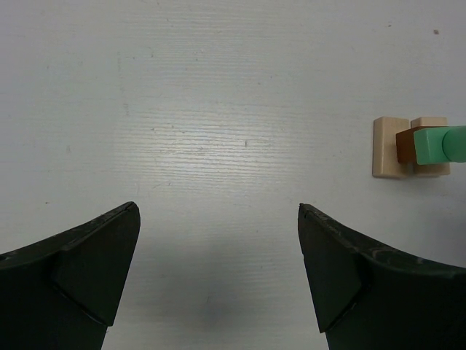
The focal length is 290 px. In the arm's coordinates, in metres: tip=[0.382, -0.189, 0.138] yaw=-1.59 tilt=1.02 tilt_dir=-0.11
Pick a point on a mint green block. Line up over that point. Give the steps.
Mint green block: at (427, 138)
Where the gripper would land: (203, 212)
Gap right in the image: about 0.184 m
Gap up in the image: about 0.062 m
Image right, in the arm's axes = (cos(yaw), sin(yaw)) = (cos(-1.59), sin(-1.59)) = (-0.019, -1.000)
Image up, in the arm's axes = (-sin(yaw), cos(yaw)) = (1.000, -0.019)
Move = gap right * image right + gap up * image up = 0.184 * (-0.019, -1.000) + 0.062 * (1.000, -0.019) = (0.059, -0.185) m
Goal = tip + move = (0.382, -0.189) + (0.059, -0.185) = (0.441, -0.374) m
Distance to move = sqrt(0.059^2 + (-0.185)^2) = 0.194 m
Already lined up (within 0.02 m)? 0.194 >= 0.02, so no
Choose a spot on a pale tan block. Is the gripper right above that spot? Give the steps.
Pale tan block: at (386, 165)
Where the gripper would land: (203, 212)
Gap right in the image: about 0.178 m
Gap up in the image: about 0.046 m
Image right, in the arm's axes = (cos(yaw), sin(yaw)) = (cos(-1.59), sin(-1.59)) = (-0.019, -1.000)
Image up, in the arm's axes = (-sin(yaw), cos(yaw)) = (1.000, -0.019)
Move = gap right * image right + gap up * image up = 0.178 * (-0.019, -1.000) + 0.046 * (1.000, -0.019) = (0.043, -0.179) m
Goal = tip + move = (0.382, -0.189) + (0.043, -0.179) = (0.425, -0.368) m
Distance to move = sqrt(0.043^2 + (-0.179)^2) = 0.184 m
Lined up (within 0.02 m)? 0.184 >= 0.02, so no
